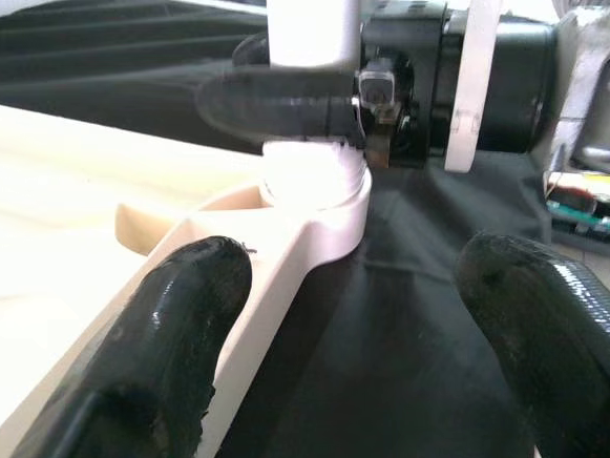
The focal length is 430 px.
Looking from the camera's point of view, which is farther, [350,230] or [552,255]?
[350,230]

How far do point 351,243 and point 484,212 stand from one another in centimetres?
8.9

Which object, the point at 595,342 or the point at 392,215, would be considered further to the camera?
the point at 392,215

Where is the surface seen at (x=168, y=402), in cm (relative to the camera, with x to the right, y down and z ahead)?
(-1.9, 2.4, 6.0)

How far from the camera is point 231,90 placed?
13.9cm

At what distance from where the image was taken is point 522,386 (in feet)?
0.238

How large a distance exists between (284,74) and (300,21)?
0.016 metres

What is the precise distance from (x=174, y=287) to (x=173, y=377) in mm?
15

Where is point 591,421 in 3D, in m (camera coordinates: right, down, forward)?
(0.041, 0.027, 0.058)

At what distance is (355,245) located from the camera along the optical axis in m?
0.225

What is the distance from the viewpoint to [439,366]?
0.173 m

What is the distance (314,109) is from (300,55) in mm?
19

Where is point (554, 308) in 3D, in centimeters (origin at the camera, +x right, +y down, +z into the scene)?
(4.0, 1.3, 6.5)

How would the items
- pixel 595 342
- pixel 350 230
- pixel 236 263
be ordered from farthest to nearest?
pixel 350 230
pixel 236 263
pixel 595 342

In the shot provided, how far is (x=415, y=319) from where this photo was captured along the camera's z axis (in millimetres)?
192

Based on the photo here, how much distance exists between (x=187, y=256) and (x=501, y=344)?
0.062 m

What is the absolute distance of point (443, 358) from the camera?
17.5 cm

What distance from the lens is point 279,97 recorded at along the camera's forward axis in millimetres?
133

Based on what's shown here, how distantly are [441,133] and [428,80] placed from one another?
0.017m

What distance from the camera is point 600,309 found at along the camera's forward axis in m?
0.061

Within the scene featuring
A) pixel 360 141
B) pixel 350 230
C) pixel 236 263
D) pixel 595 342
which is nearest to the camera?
pixel 595 342

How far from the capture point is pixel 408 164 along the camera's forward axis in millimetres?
147
